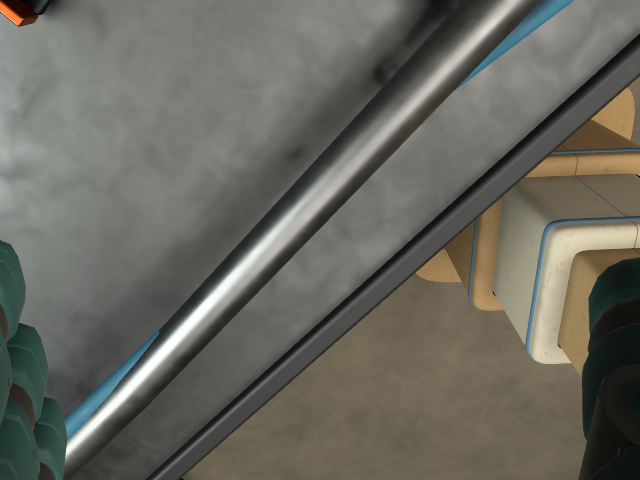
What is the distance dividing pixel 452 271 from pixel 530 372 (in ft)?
2.102

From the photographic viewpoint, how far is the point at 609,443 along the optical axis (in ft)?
0.352

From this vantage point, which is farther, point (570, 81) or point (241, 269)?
point (570, 81)

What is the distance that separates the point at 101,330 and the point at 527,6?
2.194 feet

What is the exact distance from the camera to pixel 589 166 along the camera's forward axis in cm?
106.4

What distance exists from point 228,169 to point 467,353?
133.4 cm

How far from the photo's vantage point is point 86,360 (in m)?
0.840

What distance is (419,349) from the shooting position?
1821mm

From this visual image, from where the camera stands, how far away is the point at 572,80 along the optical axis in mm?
687

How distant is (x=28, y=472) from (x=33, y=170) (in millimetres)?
654

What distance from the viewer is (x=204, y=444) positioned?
0.894m

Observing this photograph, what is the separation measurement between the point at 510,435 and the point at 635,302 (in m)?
2.047

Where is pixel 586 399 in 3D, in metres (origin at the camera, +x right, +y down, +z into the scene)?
(0.060, 0.036, 0.131)

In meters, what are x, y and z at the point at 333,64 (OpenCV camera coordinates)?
(0.016, -0.202, 0.668)

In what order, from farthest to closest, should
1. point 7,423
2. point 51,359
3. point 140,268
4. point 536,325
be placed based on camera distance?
point 536,325 → point 51,359 → point 140,268 → point 7,423

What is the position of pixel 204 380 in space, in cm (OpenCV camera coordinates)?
(-17.2, 20.9, 86.4)

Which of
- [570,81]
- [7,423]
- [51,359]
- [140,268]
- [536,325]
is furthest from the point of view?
[536,325]

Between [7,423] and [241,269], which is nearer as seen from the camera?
[7,423]

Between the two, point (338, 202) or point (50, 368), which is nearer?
point (338, 202)

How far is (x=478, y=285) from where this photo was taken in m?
1.169

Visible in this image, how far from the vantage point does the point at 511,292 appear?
1.064m

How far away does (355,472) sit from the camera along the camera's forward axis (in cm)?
205.0

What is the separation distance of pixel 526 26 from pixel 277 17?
0.864ft
